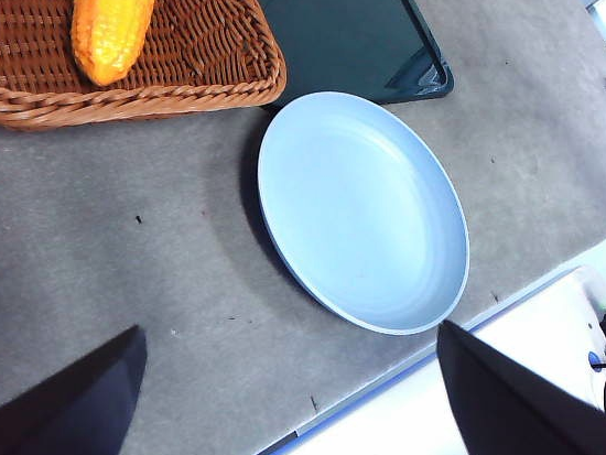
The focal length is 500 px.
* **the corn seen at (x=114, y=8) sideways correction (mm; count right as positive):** -104
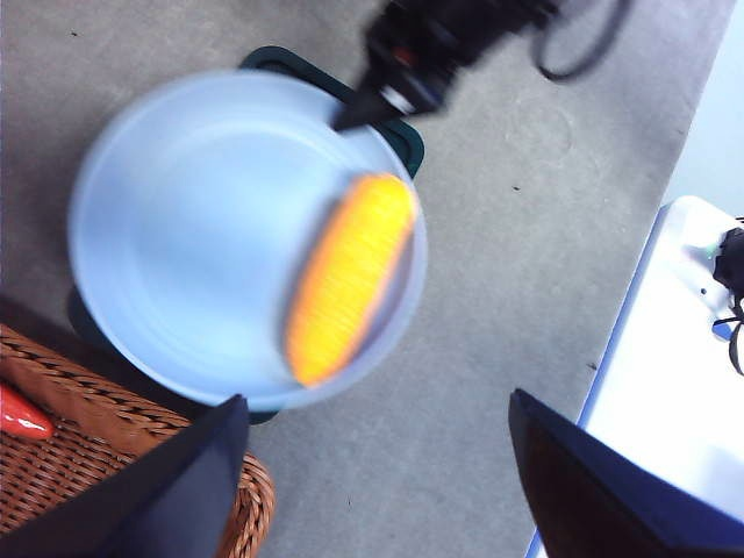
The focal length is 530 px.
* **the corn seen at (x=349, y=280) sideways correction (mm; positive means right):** -22
